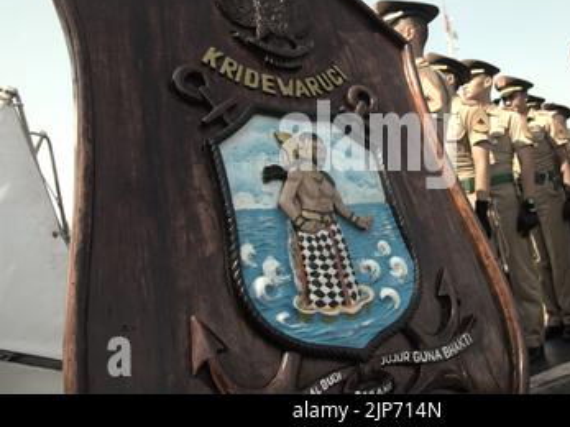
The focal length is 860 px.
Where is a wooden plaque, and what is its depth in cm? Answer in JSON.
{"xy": [262, 189], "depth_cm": 181.0}
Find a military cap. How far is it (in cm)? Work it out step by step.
Position in the image: (406, 10)
Endpoints: (376, 9), (439, 12)
Span in the image = sqrt((439 - 376)^2 + (12 - 9)^2) = 63 px
Physical span ≈ 24.8 cm
Depth = focal length * physical span / span in the image = 860 * 24.8 / 63 = 338.5 cm
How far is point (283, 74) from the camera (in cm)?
197.8
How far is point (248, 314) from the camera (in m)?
1.662
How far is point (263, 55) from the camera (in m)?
1.969
